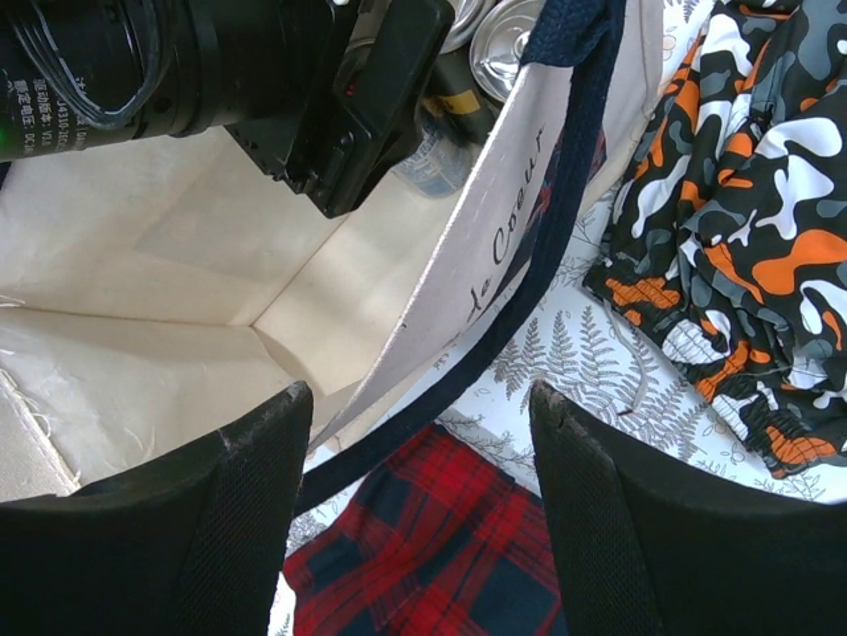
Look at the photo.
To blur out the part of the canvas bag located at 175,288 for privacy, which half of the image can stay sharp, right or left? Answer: right
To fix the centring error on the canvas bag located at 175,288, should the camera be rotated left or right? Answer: left
